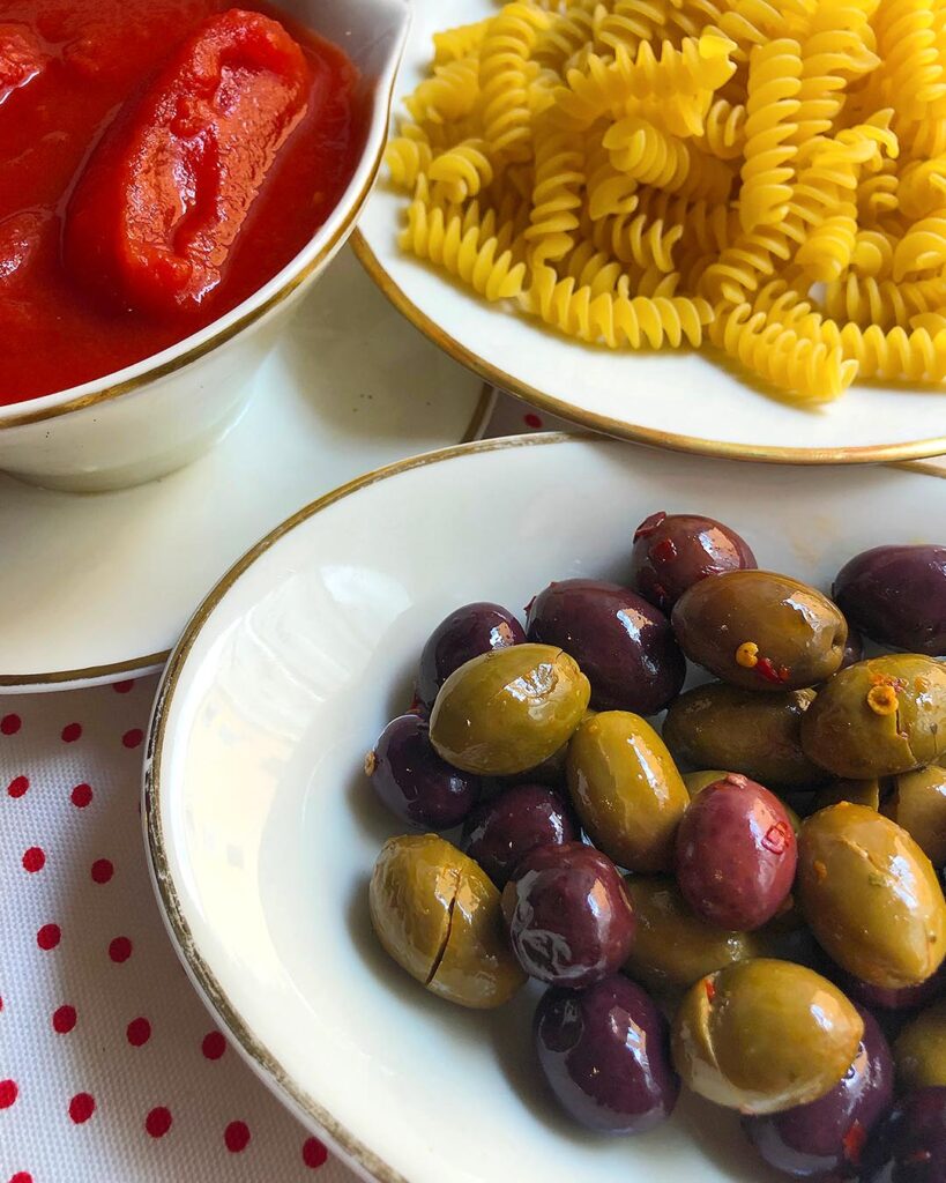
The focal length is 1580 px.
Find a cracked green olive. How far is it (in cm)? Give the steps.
Location: (442, 922)
Edges: (388, 840), (499, 1004)
Apparent size = √((499 - 388)² + (1004 - 840)²) = 198 px
Real size ≈ 2.6 cm
Distance from the camera = focal length · real size / apparent size = 1580 · 2.6 / 198 = 20.7 cm
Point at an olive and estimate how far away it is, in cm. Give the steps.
Location: (765, 1035)
Edges: (673, 1042), (862, 1028)
Apparent size = √((862 - 673)² + (1042 - 1028)²) = 190 px
Real size ≈ 2.3 cm
Distance from the camera = focal length · real size / apparent size = 1580 · 2.3 / 190 = 19.1 cm
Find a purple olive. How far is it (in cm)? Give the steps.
Location: (606, 1055)
Edges: (560, 988), (650, 1128)
Apparent size = √((650 - 560)² + (1128 - 988)²) = 166 px
Real size ≈ 2.1 cm
Distance from the camera = focal length · real size / apparent size = 1580 · 2.1 / 166 = 20.0 cm
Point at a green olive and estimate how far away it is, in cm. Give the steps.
Location: (760, 630)
Edges: (673, 612), (843, 646)
Apparent size = √((843 - 673)² + (646 - 612)²) = 173 px
Real size ≈ 2.4 cm
Distance from the camera = focal length · real size / apparent size = 1580 · 2.4 / 173 = 21.9 cm
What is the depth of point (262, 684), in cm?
23.2
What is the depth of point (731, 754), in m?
0.22
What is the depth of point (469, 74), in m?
0.29
